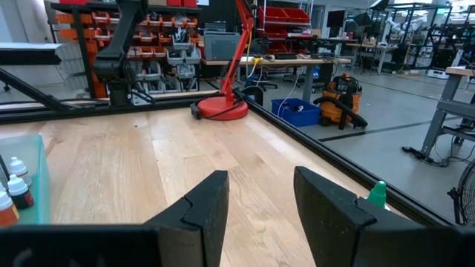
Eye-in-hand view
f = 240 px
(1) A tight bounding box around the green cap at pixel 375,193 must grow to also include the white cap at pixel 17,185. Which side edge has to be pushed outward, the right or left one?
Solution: left
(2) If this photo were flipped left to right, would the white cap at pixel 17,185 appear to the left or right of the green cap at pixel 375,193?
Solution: right
